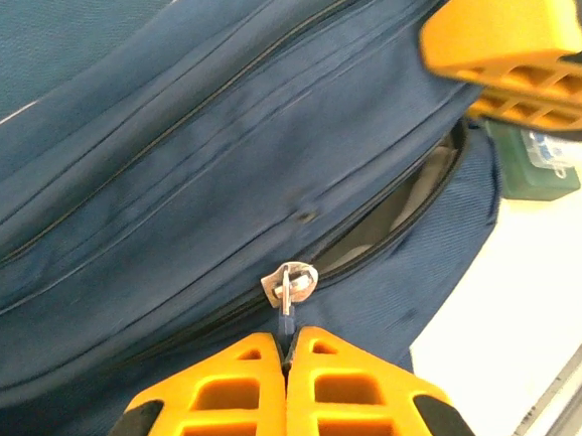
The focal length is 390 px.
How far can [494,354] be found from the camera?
271 millimetres

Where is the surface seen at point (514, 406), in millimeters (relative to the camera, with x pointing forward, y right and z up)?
(260, 145, -122)

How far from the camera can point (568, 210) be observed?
0.362m

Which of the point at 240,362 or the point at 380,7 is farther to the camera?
the point at 380,7

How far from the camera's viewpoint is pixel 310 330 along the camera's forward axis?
0.298ft

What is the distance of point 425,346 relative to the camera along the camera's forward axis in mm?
256

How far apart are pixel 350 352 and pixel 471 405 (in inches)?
8.58

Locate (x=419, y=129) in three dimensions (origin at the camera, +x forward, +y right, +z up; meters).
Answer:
(0.120, 0.039, 0.027)

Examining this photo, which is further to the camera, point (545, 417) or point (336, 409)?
point (545, 417)

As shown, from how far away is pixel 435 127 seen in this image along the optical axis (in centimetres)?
12.1

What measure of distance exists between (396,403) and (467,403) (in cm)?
22.6

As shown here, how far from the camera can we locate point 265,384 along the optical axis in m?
0.069

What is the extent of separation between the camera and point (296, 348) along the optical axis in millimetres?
81

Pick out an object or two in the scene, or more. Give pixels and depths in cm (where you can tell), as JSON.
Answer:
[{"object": "green box", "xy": [537, 160], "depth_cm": 32.1}, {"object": "silver zipper slider", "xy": [290, 282]}]

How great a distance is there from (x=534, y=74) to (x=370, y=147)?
50 mm

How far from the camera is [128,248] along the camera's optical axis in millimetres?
116

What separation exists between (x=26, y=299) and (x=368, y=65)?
0.124 m

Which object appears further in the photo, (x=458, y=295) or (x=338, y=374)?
(x=458, y=295)
